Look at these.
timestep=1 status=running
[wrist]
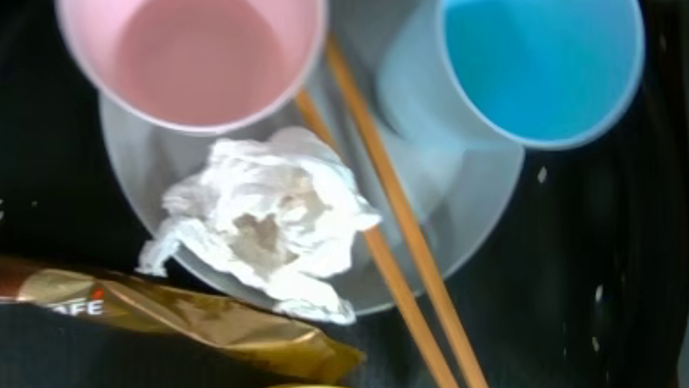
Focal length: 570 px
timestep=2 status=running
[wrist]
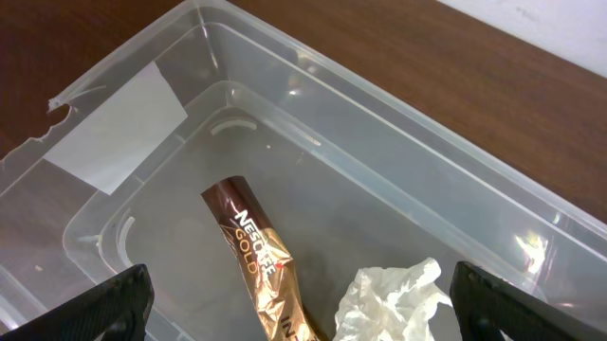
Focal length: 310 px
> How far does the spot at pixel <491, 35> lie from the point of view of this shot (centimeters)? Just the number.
34.2
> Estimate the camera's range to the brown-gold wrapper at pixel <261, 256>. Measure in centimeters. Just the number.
20.7
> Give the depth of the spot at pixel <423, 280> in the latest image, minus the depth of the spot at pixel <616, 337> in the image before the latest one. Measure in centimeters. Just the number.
-11.7
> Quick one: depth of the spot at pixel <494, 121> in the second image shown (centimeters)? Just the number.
30.0
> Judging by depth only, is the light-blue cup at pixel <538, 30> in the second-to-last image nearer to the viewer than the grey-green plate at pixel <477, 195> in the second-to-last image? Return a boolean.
true
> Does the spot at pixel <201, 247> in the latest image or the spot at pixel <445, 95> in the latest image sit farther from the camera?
spot at pixel <445, 95> in the latest image
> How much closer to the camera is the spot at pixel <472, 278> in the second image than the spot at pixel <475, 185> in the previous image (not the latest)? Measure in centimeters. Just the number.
19.2
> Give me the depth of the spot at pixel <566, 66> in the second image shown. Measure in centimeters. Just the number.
33.0
